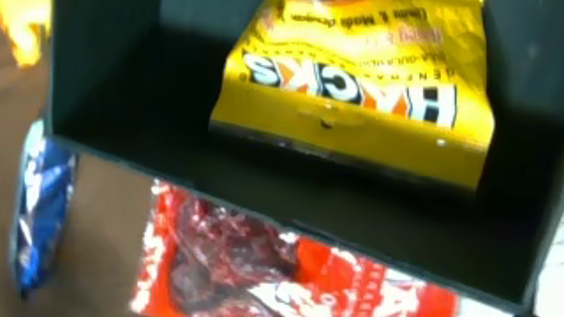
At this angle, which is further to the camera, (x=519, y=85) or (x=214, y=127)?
(x=214, y=127)

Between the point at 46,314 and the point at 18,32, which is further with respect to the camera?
the point at 46,314

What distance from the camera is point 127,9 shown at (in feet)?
0.852

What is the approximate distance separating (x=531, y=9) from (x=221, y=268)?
0.567 feet

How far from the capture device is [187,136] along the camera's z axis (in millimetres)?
251

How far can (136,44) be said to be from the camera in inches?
10.78

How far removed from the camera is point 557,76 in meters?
0.227

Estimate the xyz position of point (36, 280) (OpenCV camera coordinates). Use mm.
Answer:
(-161, 80, 359)

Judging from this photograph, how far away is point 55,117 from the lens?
0.234 metres

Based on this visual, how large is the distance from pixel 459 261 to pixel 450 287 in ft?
0.043

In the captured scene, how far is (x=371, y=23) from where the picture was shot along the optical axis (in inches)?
8.56

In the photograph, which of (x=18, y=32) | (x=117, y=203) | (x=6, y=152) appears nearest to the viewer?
(x=18, y=32)

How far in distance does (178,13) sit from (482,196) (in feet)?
0.542

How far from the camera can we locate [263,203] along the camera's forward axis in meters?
0.212

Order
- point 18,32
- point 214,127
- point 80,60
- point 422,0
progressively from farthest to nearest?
point 18,32 > point 214,127 > point 80,60 > point 422,0

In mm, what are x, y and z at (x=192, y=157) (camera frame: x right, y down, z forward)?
(-38, 0, 236)

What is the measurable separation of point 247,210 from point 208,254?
8.2cm

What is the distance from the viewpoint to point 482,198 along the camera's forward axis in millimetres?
238

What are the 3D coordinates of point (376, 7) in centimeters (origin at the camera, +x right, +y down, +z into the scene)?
(3.4, -5.6, 21.7)

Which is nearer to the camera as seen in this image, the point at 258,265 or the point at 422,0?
the point at 422,0

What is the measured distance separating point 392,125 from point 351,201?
3.7 cm

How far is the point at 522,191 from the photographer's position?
24.1cm

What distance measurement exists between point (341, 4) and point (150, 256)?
170 mm
